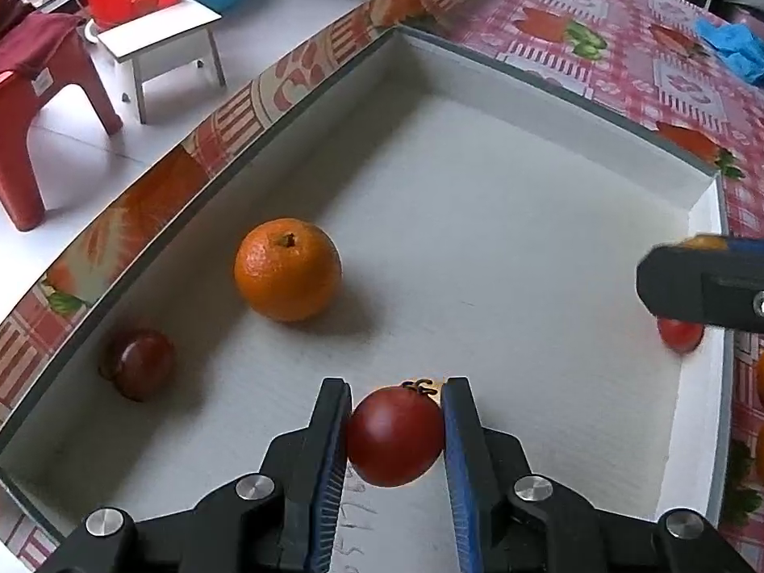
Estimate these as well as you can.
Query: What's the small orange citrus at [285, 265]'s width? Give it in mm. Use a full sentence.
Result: The small orange citrus at [285, 265] has a width of 38 mm.
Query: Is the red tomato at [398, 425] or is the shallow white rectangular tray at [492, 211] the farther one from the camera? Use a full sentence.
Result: Between the shallow white rectangular tray at [492, 211] and the red tomato at [398, 425], the one that lies farther from the camera is the shallow white rectangular tray.
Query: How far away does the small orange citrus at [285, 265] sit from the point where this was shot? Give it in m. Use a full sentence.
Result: The depth of the small orange citrus at [285, 265] is 0.164 m.
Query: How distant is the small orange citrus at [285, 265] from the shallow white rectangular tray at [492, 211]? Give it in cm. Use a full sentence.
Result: The straight-line distance between the shallow white rectangular tray at [492, 211] and the small orange citrus at [285, 265] is 11.3 cm.
